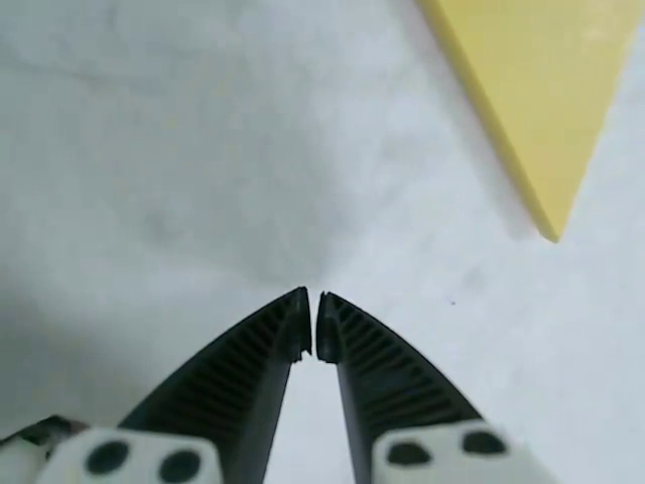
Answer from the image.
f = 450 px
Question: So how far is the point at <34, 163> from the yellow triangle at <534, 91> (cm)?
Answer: I get 13.1 centimetres.

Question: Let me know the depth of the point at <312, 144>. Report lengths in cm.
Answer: I'd estimate 12.3 centimetres.

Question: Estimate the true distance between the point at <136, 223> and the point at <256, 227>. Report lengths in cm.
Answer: Roughly 3.3 centimetres in a straight line.

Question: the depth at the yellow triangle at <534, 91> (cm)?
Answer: The depth is 11.5 centimetres.

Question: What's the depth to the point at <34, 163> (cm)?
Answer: 12.1 centimetres, roughly.

